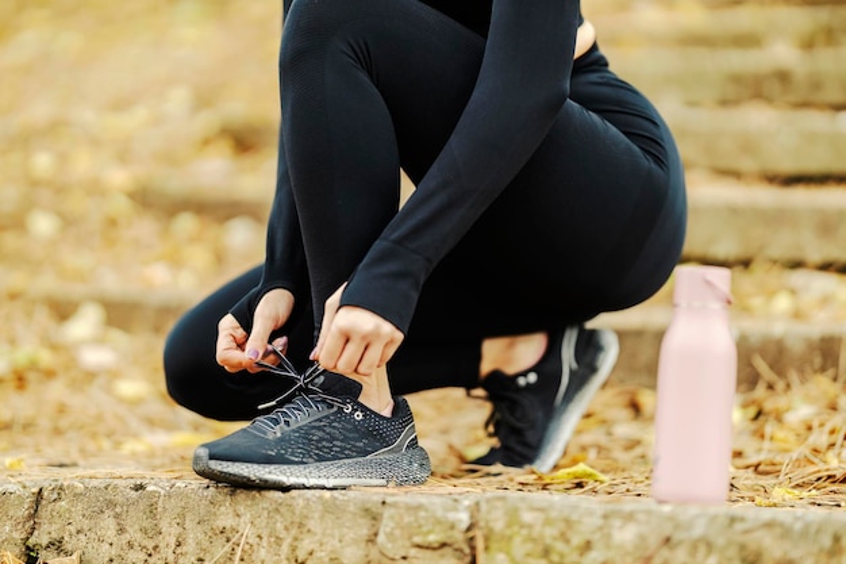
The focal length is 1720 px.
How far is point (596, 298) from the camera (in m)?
2.30
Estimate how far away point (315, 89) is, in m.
2.01
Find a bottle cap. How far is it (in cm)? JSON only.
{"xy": [702, 286], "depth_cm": 173.8}
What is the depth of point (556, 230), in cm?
217.9
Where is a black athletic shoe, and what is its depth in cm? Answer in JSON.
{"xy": [320, 442], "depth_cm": 196.4}
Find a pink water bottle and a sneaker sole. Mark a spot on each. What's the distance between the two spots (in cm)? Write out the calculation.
Pink water bottle: pixel (695, 390), depth ≈ 174.8 cm
Sneaker sole: pixel (320, 471), depth ≈ 193.5 cm
Offset across the image ≈ 40.5 cm
Depth offset = 193.5 − 174.8 = 18.7 cm
Total distance = √(offset across the image² + depth offset²) = √(40.5² + 18.7²) = 44.6 cm
